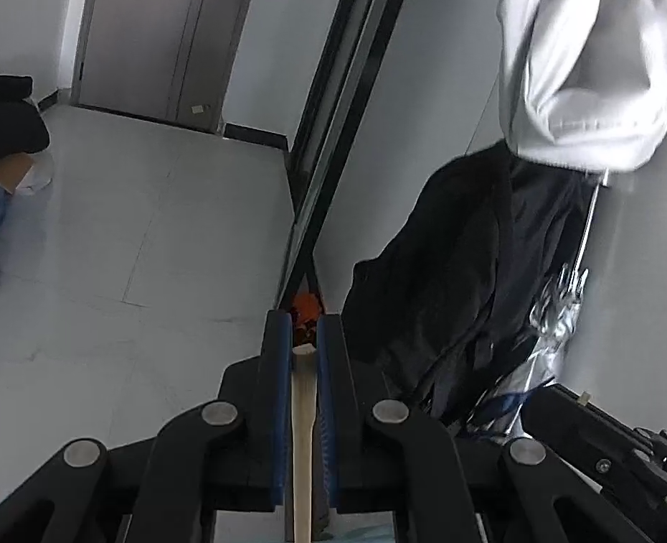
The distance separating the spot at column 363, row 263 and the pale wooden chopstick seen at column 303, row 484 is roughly 22.6 inches.
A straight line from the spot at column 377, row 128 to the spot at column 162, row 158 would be 46.2 inches long.
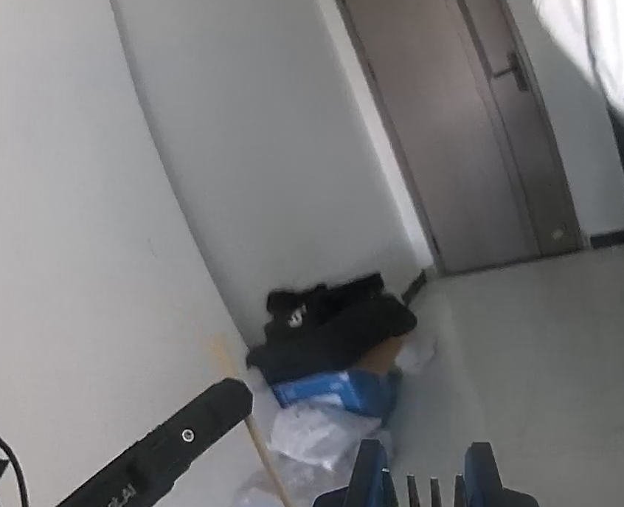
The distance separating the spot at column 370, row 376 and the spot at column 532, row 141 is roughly 57.0 inches.
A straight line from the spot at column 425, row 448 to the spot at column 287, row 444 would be 15.8 inches long.
